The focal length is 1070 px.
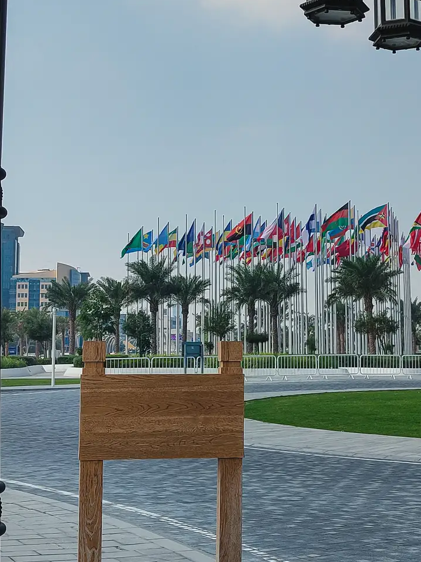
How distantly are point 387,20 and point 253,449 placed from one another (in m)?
14.5

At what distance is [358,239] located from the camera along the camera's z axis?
231ft

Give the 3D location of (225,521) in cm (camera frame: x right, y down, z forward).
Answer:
(9, 132, 620)

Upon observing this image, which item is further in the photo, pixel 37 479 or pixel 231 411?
pixel 37 479

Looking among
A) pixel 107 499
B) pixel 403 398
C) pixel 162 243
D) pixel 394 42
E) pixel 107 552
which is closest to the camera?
pixel 394 42

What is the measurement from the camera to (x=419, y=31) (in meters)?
5.30

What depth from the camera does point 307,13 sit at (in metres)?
5.03

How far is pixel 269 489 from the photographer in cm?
1427

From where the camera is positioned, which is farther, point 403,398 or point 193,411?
point 403,398

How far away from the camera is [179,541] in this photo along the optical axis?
10.8 m

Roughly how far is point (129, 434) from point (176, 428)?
0.89ft

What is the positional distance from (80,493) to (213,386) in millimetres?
941

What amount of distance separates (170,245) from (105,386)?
61.6m

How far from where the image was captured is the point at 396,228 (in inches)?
2916

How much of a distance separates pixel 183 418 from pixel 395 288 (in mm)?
72199

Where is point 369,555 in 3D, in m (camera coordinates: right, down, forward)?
(1.41, 2.40, 9.86)

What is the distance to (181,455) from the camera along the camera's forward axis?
6360mm

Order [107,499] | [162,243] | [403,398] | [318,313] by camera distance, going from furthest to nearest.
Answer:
1. [318,313]
2. [162,243]
3. [403,398]
4. [107,499]

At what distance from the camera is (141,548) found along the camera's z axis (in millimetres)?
10178

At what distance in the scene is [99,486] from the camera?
6233 millimetres

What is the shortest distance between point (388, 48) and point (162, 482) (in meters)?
11.0

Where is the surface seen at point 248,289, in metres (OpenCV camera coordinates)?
(2.68, 0.54, 76.52)
